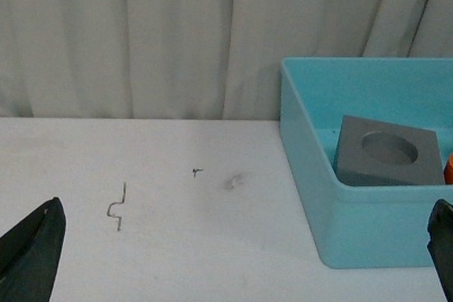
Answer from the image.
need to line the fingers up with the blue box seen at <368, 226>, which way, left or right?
Right.

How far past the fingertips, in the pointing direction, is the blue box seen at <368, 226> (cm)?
19.1 centimetres.

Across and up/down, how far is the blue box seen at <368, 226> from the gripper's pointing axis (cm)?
13.2 centimetres to the right, 19.5 centimetres down.

